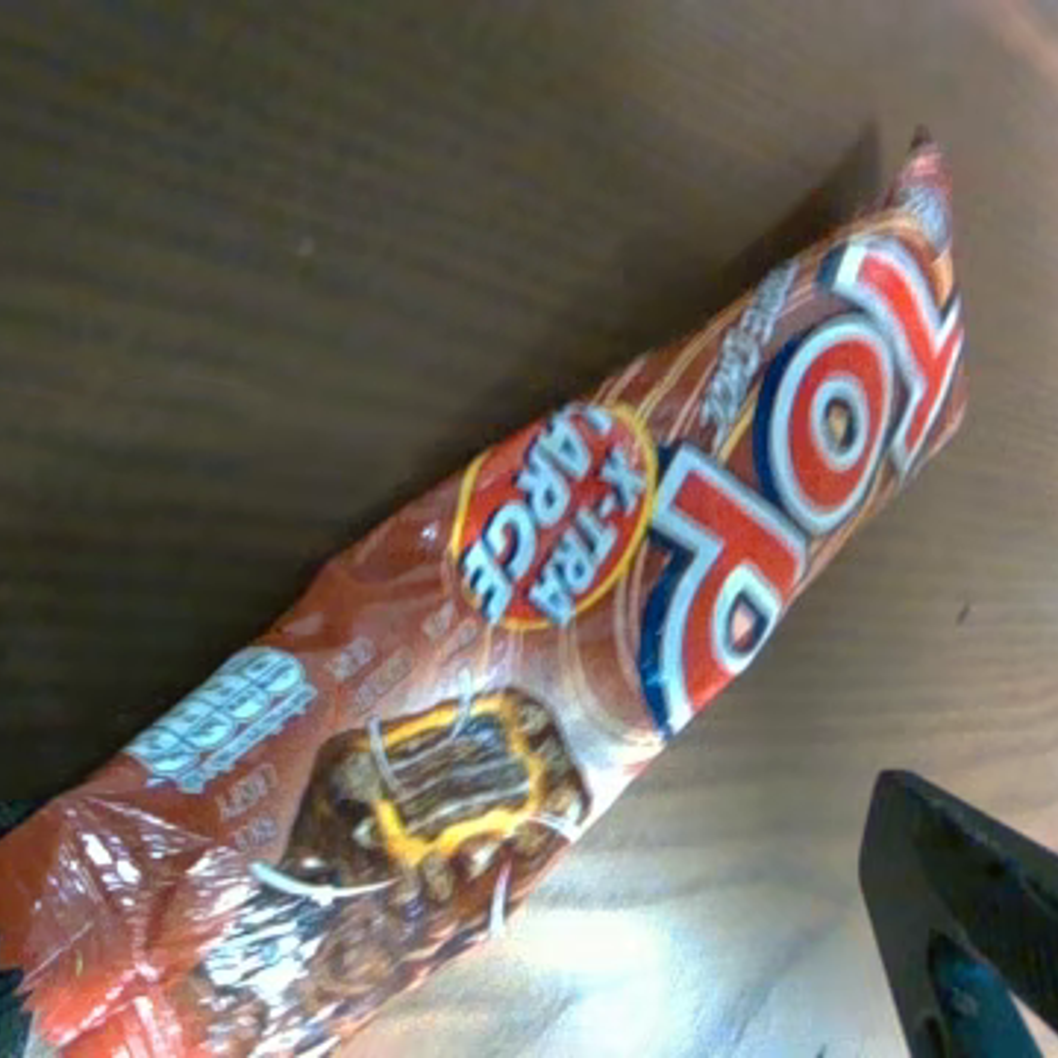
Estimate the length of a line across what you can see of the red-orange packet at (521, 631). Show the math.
Physical size: about 4.3 cm
Endpoints: (413, 503), (639, 770)
Size in the image = sqrt((639 - 413)^2 + (770 - 503)^2) = 350 px
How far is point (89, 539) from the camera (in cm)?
9.7
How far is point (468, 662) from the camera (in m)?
0.113
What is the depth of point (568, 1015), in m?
0.156
